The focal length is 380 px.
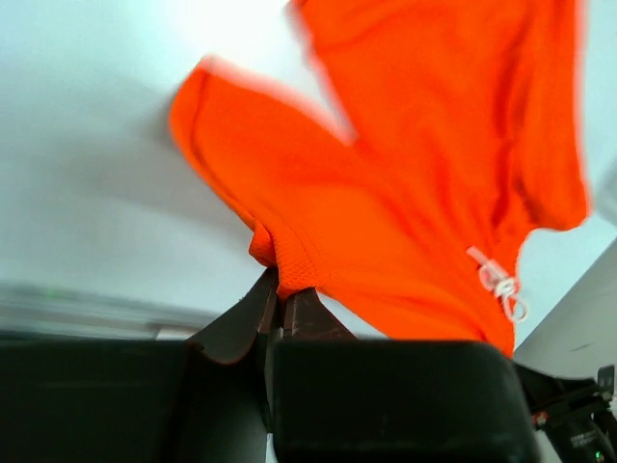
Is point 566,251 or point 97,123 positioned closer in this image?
point 97,123

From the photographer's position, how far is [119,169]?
297 millimetres

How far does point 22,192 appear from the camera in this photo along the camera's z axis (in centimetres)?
27.9

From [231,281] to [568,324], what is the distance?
751 mm

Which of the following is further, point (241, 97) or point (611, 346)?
point (611, 346)

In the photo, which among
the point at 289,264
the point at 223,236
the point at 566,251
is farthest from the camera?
the point at 566,251

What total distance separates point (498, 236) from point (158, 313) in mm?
411

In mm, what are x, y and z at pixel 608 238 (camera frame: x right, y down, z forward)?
(569, 7, 692)

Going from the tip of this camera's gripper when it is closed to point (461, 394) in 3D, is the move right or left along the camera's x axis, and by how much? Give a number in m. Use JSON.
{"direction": "right", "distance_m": 0.019}

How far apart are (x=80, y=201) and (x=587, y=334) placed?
90.9 centimetres

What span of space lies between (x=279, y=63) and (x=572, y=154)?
377 mm

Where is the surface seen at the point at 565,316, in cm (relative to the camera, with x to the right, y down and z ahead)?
(55.7, 17.2, 79.0)

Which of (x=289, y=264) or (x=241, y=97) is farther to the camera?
(x=241, y=97)

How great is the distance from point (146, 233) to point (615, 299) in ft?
2.819

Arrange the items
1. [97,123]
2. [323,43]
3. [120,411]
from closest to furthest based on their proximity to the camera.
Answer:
[120,411] < [97,123] < [323,43]

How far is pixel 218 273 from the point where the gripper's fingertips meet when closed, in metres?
0.253

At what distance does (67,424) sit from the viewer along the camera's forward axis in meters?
0.030

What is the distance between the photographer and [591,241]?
669mm

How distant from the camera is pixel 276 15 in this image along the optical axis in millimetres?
284

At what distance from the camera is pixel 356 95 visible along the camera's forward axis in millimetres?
333

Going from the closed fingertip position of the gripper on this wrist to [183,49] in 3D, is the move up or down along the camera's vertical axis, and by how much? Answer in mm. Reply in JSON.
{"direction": "up", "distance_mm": 151}

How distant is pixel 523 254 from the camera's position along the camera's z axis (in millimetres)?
601

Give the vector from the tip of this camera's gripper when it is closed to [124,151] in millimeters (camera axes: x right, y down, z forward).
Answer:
(-132, -81, 143)

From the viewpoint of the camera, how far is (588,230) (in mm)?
644

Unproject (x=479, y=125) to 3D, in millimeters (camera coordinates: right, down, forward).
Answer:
(188, -115, 396)

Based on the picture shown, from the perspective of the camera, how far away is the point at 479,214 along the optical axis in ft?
1.458

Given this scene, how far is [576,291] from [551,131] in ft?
1.689
